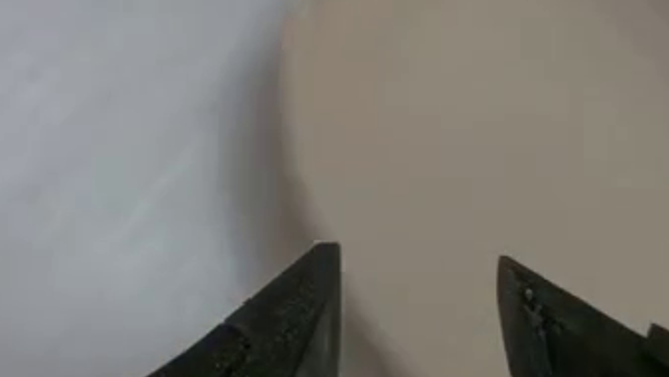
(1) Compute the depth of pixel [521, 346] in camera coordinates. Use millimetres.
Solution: I'd say 93 mm.
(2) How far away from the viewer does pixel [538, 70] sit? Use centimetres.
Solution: The camera is 22.9 cm from pixel [538, 70].
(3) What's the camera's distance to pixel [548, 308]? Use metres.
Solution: About 0.082 m from the camera.
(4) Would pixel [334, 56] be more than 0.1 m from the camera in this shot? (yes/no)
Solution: Yes
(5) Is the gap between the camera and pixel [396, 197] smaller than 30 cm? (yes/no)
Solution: Yes
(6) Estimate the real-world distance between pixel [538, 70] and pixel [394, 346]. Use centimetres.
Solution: I get 11.8 cm.
